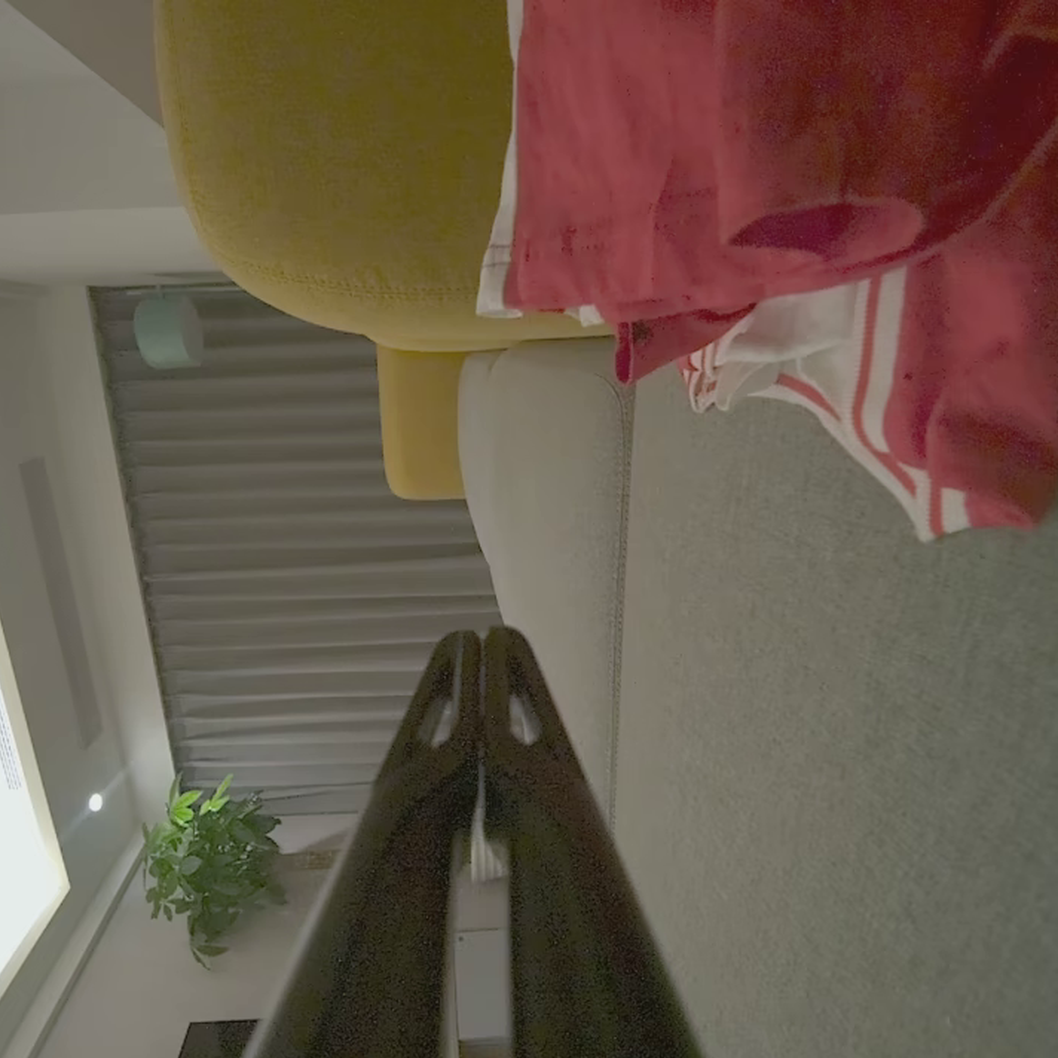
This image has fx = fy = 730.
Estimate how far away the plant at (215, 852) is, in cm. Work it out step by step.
Physical size ≈ 70.1 cm
Edges: (151, 908), (264, 811)
Apparent size = sqrt((264 - 151)^2 + (908 - 811)^2) = 149 px
Depth = focal length * physical size / apparent size = 730 * 70.1 / 149 = 343.4 cm
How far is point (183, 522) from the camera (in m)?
3.927
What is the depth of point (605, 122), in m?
0.159
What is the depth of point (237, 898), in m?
3.502
